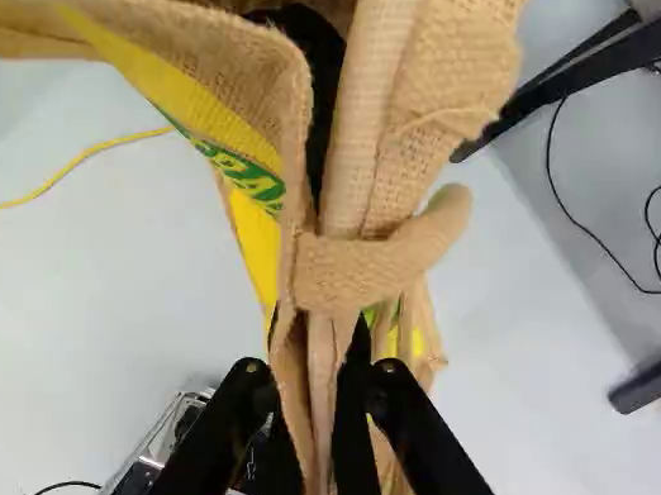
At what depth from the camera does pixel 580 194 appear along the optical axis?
82.3cm

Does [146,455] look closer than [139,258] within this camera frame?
Yes

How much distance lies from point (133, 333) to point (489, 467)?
1119mm

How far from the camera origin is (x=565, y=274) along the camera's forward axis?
0.853 metres

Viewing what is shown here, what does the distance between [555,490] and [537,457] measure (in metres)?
0.136

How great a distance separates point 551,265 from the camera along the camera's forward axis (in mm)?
848

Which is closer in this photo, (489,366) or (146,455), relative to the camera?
(146,455)

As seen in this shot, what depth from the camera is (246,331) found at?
33.57 inches

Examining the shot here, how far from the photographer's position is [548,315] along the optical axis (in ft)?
2.849

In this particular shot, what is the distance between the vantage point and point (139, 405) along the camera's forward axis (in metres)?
0.877

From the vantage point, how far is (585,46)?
75.1 cm

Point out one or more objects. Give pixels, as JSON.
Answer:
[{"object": "bag", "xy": [445, 79]}]

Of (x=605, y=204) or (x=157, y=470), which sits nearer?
(x=157, y=470)

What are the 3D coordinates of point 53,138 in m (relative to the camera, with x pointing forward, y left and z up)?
(0.763, 0.740, 0.292)

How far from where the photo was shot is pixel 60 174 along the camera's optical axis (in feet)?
2.549

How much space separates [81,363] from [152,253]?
15.94 inches

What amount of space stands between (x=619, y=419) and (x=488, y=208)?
0.758 metres

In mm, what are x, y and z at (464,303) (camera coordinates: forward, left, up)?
(859, -369, -154)
